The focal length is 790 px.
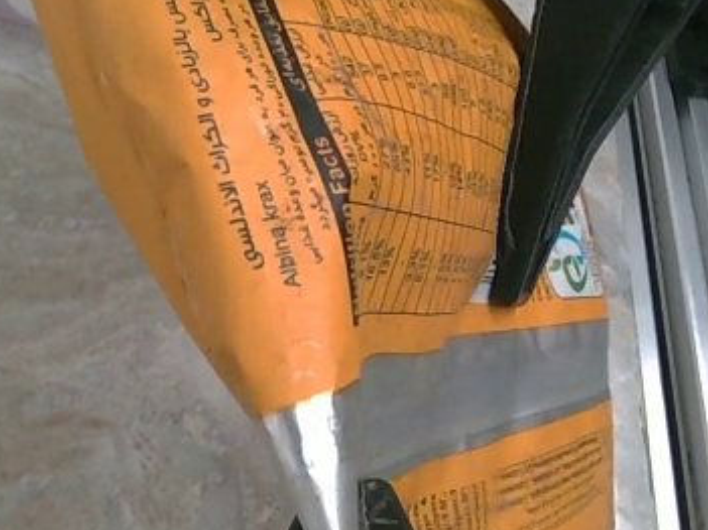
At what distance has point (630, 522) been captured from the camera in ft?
0.93

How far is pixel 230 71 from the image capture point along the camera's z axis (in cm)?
7.9

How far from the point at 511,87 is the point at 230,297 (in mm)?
63

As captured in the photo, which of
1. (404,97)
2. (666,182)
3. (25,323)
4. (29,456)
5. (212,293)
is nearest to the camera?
(212,293)

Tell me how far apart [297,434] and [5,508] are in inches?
9.04

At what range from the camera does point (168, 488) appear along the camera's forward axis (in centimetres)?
27.3

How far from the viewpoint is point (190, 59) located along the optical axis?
7.7 centimetres

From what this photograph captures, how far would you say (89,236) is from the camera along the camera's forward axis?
1.056ft

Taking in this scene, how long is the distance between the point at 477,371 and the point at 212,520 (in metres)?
0.17

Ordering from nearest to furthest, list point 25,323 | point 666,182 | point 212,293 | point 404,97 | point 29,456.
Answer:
point 212,293
point 404,97
point 29,456
point 25,323
point 666,182

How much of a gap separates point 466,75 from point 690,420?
0.806 ft

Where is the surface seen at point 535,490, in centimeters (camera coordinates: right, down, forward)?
(3.0, 3.7, 13.1)

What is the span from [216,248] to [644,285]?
29.6 cm

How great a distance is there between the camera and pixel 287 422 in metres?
0.07

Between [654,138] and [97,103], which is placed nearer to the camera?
[97,103]

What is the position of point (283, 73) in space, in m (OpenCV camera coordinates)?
(-0.007, -0.020, 0.083)

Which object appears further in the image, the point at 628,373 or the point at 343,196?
the point at 628,373

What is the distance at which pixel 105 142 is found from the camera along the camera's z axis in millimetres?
81

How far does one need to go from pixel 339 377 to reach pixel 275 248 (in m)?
0.01

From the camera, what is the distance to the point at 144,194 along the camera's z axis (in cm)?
8.0

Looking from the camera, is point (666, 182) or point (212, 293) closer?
point (212, 293)

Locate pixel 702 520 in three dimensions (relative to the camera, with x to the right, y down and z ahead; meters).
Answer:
(0.126, 0.092, 0.287)

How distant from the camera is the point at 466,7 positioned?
0.371 feet
